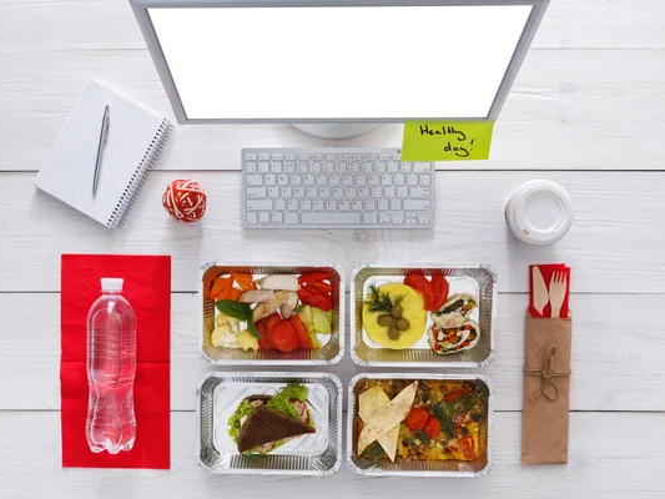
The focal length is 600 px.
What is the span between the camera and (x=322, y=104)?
28.1 inches

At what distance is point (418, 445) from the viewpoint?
1.01 metres

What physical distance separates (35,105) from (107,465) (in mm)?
636

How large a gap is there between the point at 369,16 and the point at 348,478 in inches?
30.6

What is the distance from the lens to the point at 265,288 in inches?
39.9

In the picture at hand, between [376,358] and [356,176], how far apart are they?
306mm

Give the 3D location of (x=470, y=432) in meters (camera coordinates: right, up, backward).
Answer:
(0.23, -0.31, -1.01)

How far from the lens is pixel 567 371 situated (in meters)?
1.01

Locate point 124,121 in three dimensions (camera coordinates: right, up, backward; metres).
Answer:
(-0.35, 0.21, -1.00)

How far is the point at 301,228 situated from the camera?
1.01 m

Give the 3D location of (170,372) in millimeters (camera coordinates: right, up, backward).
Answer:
(-281, -213, -1040)

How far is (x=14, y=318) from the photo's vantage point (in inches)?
41.2

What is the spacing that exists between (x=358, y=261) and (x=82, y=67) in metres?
0.57

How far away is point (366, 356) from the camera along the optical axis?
39.5 inches

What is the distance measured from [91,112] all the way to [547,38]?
773 millimetres

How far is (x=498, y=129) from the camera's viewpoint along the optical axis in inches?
39.8

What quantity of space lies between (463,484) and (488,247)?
41 cm

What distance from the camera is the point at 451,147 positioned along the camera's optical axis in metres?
0.79
